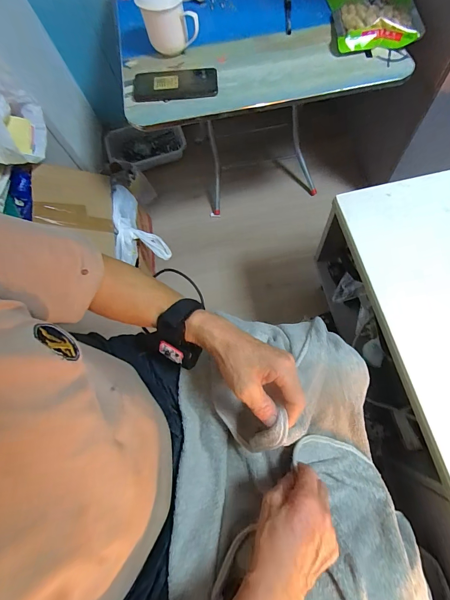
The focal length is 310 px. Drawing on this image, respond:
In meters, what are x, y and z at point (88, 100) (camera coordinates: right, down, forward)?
(-0.473, -0.703, 1.064)

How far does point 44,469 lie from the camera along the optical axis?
0.240 m

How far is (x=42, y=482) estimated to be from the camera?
23.7 centimetres

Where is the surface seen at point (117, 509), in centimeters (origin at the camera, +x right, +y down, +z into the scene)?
(-9.1, 18.0, 30.4)

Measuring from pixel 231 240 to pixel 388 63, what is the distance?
0.632 meters

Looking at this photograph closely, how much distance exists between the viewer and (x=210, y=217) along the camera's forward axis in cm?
105.7

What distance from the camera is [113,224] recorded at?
83.0 centimetres

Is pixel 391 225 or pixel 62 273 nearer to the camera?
pixel 62 273

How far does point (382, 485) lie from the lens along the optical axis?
44.5cm

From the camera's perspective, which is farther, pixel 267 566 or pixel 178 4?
pixel 178 4

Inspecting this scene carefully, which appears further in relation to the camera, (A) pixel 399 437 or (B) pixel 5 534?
(A) pixel 399 437

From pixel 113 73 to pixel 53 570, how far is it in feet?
3.847

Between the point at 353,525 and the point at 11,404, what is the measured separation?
0.421m

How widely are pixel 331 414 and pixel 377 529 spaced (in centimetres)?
14.1

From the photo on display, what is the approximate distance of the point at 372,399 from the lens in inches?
27.03

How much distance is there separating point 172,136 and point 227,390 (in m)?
0.949

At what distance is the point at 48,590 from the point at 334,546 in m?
0.282

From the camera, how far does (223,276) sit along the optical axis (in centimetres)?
100.1

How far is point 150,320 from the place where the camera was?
0.401 m

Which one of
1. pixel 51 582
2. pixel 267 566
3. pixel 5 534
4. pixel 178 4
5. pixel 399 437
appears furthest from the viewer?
pixel 399 437

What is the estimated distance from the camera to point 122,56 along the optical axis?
0.606m

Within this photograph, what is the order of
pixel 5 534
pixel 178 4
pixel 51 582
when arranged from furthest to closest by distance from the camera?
pixel 178 4, pixel 51 582, pixel 5 534

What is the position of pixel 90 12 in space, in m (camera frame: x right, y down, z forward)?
(-0.373, -0.808, 0.824)
